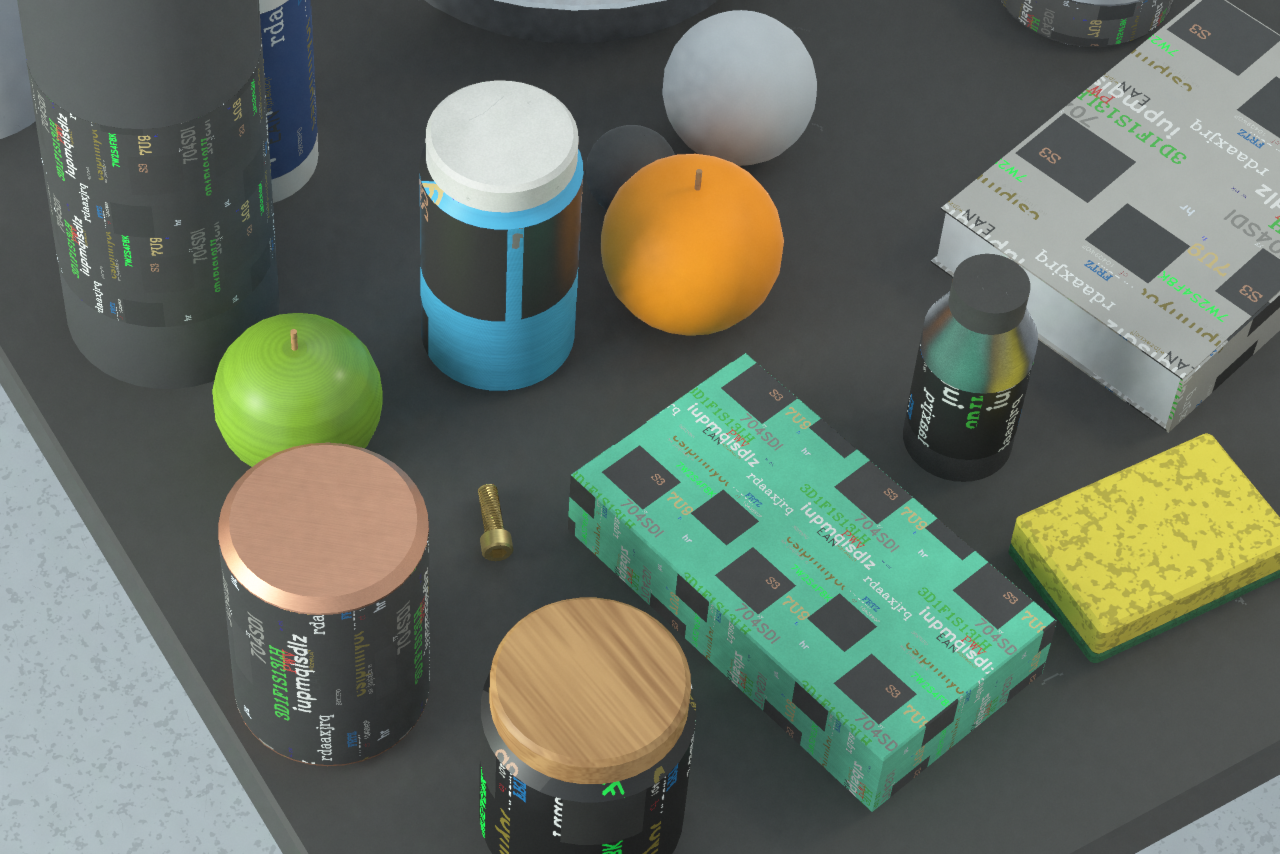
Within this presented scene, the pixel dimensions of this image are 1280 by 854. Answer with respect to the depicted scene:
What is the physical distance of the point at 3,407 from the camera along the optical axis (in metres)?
2.390

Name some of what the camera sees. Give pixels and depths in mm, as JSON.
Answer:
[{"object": "ball", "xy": [739, 87], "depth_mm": 1280}]

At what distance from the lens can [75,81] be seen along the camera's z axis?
1.104 meters

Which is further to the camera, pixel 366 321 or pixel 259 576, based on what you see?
pixel 366 321

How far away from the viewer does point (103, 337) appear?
4.015ft

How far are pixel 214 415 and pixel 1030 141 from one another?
1.200 ft

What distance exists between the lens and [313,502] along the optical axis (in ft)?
3.524

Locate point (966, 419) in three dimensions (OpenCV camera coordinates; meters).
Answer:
(0.129, -0.003, 1.199)

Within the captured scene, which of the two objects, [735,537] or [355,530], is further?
[735,537]

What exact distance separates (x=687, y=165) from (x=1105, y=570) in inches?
9.29

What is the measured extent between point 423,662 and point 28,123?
1.149ft

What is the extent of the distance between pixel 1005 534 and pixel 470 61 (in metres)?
0.336

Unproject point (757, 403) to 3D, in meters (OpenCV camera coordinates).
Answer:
(0.046, -0.009, 1.203)

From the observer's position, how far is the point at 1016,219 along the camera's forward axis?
1273 millimetres

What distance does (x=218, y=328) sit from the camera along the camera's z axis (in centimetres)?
122.0

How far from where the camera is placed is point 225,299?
1.209m

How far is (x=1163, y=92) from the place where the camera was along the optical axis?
132.2 cm

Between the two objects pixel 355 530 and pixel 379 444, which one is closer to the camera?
pixel 355 530
